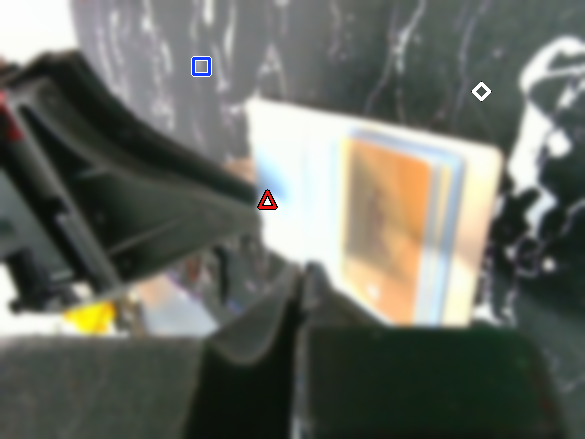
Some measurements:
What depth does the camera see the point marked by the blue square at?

About 29.2 centimetres.

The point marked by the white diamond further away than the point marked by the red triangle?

No

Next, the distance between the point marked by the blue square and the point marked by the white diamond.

About 21.5 centimetres, straight-line.

